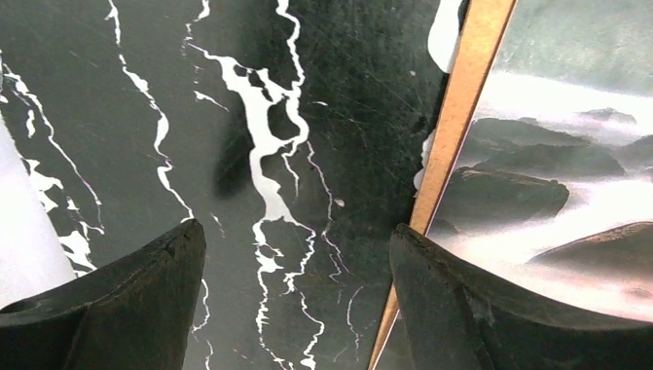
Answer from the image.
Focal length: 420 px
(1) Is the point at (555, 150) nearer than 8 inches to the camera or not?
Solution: Yes
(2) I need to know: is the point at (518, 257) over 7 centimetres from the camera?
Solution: Yes
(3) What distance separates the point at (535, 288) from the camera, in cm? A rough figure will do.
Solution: 16 centimetres
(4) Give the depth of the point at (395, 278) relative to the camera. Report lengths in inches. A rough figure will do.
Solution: 6 inches
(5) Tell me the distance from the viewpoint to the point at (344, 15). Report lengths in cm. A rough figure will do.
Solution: 11 centimetres
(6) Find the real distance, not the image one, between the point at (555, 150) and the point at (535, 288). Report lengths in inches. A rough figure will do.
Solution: 2 inches
